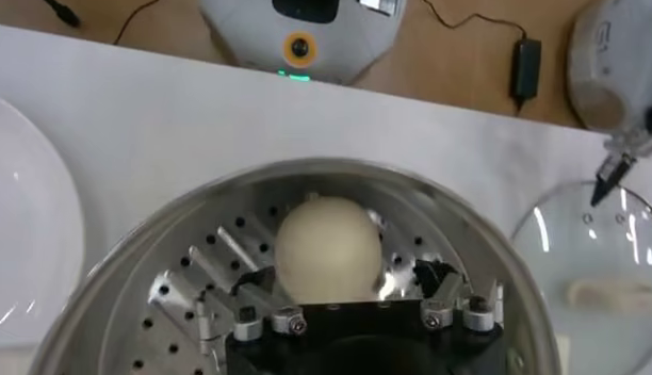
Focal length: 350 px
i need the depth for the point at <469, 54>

Around 1238mm

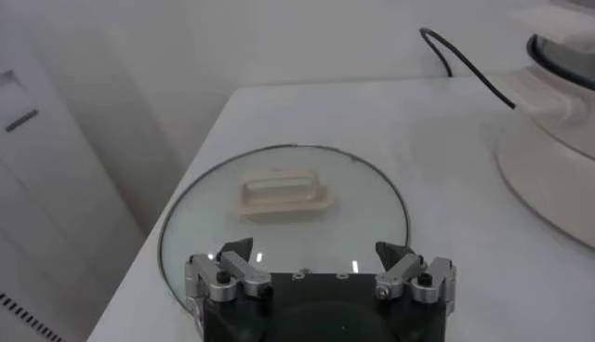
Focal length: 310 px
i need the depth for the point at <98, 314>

Around 642mm

